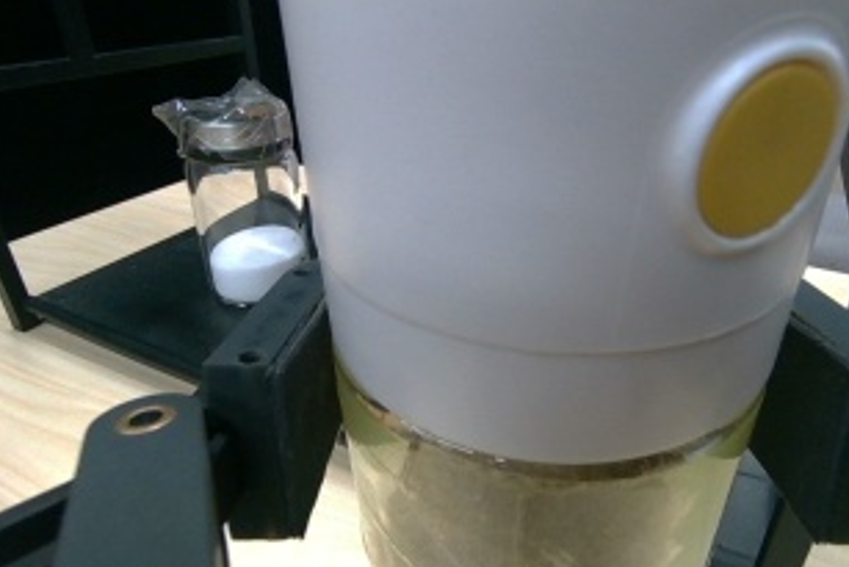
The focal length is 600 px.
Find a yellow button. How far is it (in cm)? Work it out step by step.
Pixel: (772, 134)
Edge pixels: (725, 233), (810, 62)
Size in the image = sqrt((810 - 725)**2 + (233 - 62)**2) = 191 px
Real size ~ 1.2 cm
Depth = focal length * real size / size in the image = 600 * 1.2 / 191 = 3.8 cm
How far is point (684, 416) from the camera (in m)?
0.05
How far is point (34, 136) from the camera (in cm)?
82.1
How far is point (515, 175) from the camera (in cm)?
4.0
